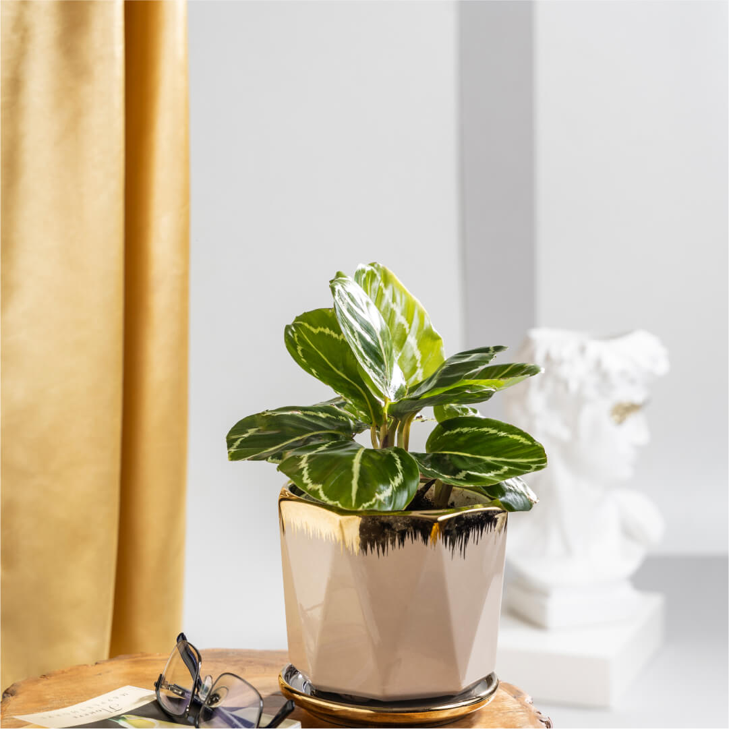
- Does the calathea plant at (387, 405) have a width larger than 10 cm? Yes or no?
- yes
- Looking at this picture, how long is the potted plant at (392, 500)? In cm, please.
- approximately 28.8 cm
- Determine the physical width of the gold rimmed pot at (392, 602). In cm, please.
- approximately 14.3 cm
